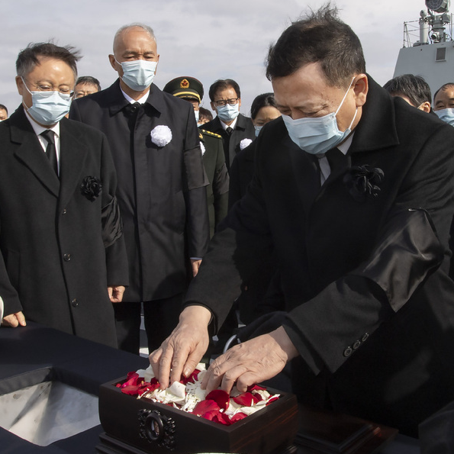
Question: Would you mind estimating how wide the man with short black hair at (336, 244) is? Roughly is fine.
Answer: About 0.4 m

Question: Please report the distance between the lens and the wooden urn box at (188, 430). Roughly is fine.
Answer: About 1.0 m

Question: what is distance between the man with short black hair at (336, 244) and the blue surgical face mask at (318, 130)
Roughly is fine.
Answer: About 0.2 m

